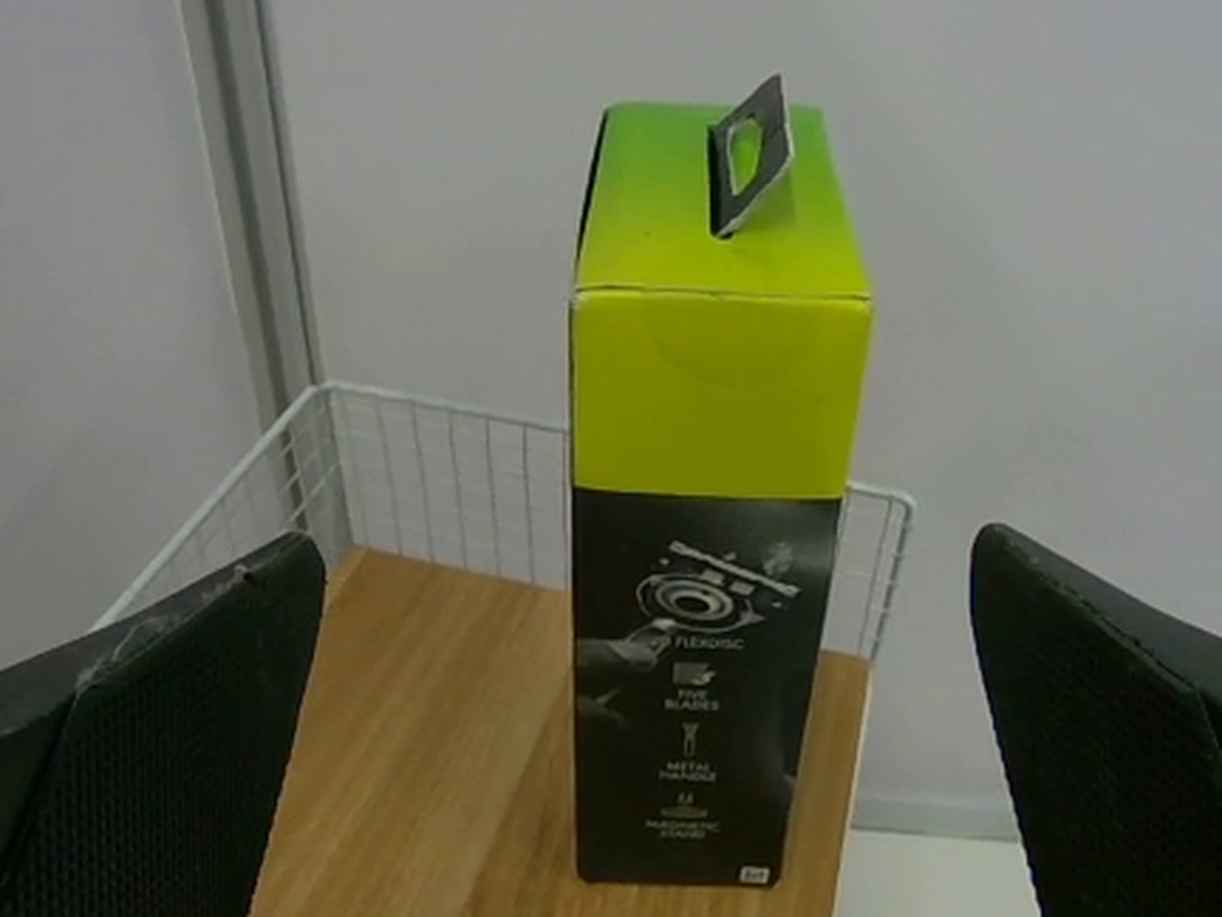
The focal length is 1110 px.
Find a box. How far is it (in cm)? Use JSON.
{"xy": [722, 295], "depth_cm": 19.4}
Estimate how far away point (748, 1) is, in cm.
49.5
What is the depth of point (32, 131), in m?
0.40
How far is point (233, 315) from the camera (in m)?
0.58
